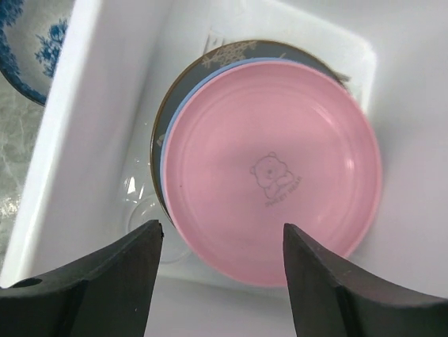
To place the pink plate at <271, 147> at the light blue plate at <27, 29>, which direction across the image would it travel, left or right? Answer: Left.
Judging by the image, which way, down or up, should the light blue plate at <27, 29> go to reach the pink plate at <271, 147>? Answer: Down.
